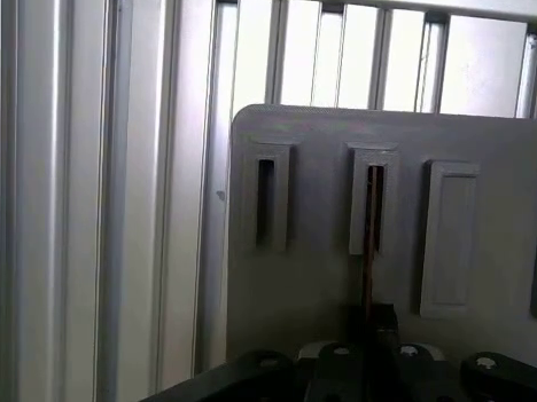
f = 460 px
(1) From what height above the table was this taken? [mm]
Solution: 177 mm
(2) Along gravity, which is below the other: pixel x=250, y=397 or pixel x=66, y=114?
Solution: pixel x=66, y=114
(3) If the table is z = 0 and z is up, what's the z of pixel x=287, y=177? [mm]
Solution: 15 mm
